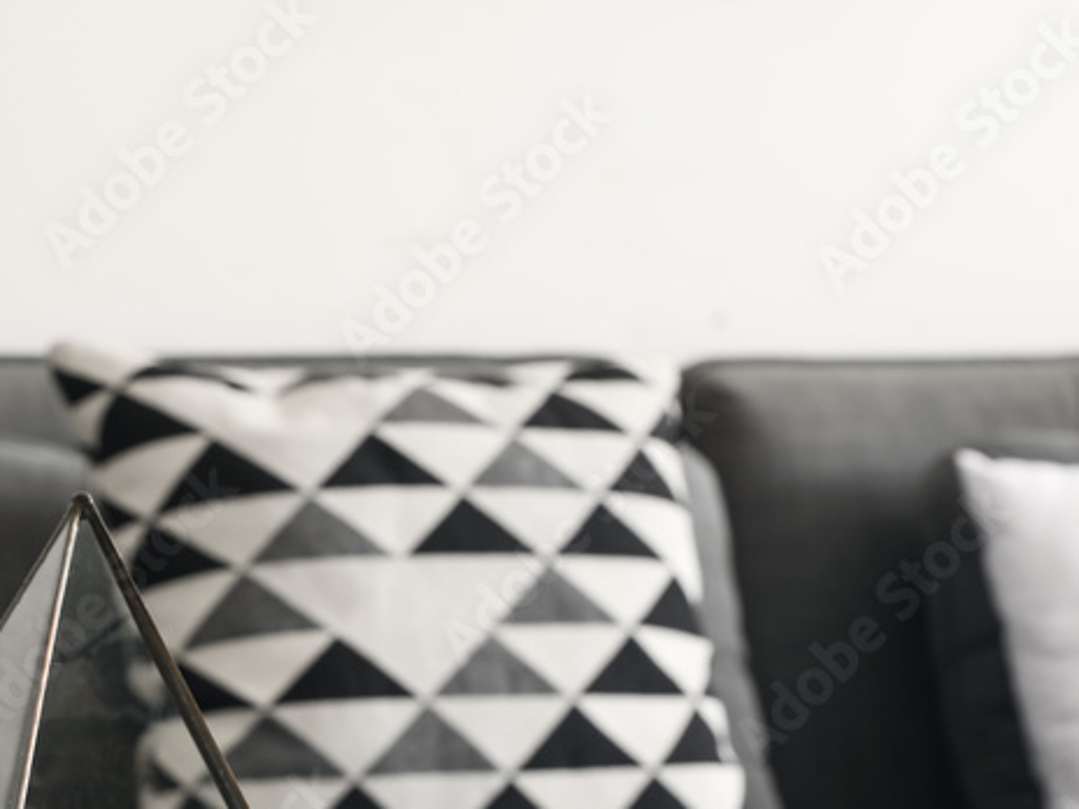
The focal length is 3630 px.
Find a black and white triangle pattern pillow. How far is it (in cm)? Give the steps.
Position in the image: (410, 596)
Endpoints: (75, 428), (726, 726)
Span in the image = √((726 - 75)² + (726 - 428)²) = 716 px
Real span ≈ 39.6 cm
Depth = focal length × real span / span in the image = 3630 × 39.6 / 716 = 200.8 cm
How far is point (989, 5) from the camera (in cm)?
267.9
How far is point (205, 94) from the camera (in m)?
2.41
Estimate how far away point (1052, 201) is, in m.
2.70
